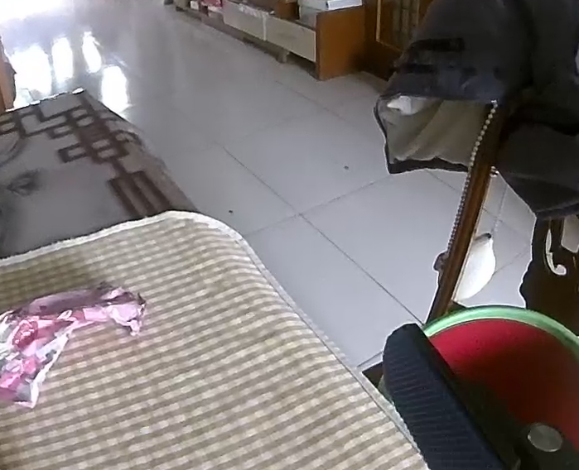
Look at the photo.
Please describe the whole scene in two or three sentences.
The view shows a room with pale tiled floor and wooden furniture in the background. In front is a beige checked surface with a crumpled pink item on it, next to a darker patterned surface. On the right are dark fabric hanging over a wooden support and a round red object with a green rim, partly behind a dark gripper finger.
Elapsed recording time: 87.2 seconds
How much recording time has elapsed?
The elapsed recording time is 87.2 seconds.
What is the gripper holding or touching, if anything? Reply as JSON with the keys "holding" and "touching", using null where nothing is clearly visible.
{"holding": null, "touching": null}
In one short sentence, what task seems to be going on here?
It looks like a household tidying task, perhaps clearing items off the checked surface.
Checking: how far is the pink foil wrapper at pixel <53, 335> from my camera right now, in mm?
337
